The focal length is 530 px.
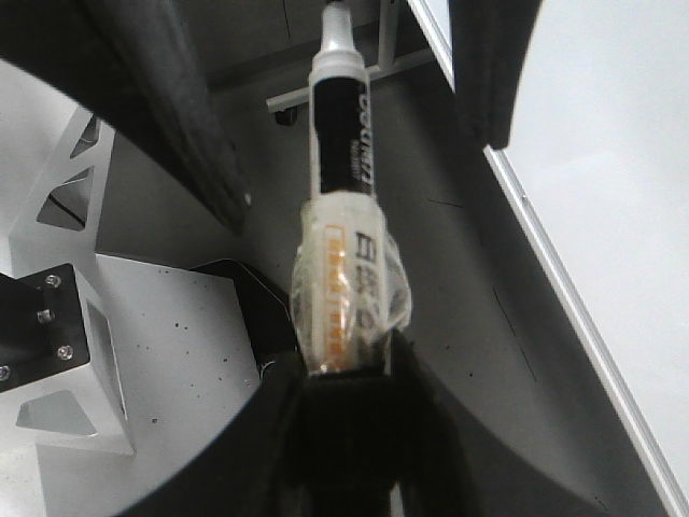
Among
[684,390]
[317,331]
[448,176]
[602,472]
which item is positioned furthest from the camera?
[448,176]

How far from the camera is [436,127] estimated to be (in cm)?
125.5

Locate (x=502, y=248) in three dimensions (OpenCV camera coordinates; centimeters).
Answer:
(34.8, 0.4, 115.0)

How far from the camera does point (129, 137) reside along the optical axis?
117mm

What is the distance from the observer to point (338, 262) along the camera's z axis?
0.114 m

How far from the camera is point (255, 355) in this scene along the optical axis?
910 mm

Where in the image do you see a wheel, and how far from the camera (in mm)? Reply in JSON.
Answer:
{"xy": [282, 108], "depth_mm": 1248}

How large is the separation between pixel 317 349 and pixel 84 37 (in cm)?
7.3

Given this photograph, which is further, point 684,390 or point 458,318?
point 458,318

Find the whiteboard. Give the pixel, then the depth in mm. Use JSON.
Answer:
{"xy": [603, 141], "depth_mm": 394}

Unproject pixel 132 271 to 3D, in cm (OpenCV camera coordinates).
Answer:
(-25.5, 3.1, 65.1)

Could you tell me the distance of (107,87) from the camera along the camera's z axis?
105mm

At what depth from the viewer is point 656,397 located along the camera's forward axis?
383 millimetres

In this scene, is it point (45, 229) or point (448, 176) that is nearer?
point (45, 229)

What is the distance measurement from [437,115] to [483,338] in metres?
0.533

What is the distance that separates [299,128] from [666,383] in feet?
3.363

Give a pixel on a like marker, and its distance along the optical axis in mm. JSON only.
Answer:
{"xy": [342, 141], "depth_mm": 122}

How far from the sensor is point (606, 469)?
992 mm

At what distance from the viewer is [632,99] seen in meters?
0.373

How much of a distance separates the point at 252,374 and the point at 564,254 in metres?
0.576
